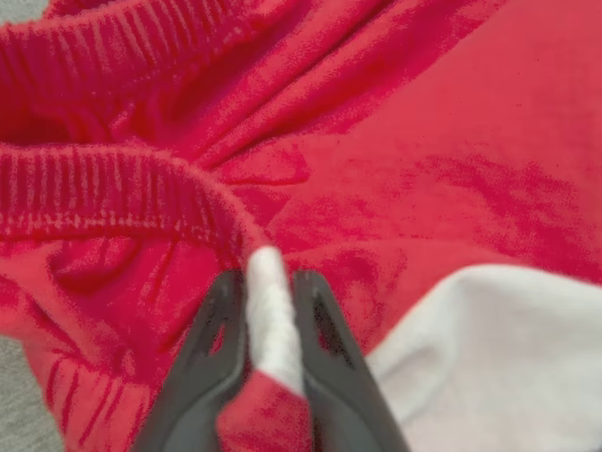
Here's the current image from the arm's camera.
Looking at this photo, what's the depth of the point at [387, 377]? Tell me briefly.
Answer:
9.1 centimeters or so.
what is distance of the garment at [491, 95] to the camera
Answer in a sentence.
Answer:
Its depth is about 11.6 centimeters.
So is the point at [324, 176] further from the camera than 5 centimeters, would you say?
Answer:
yes
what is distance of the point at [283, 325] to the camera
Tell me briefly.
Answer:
7.8 centimeters, roughly.
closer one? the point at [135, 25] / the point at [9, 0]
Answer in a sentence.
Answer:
Pretty sure it's the point at [135, 25].
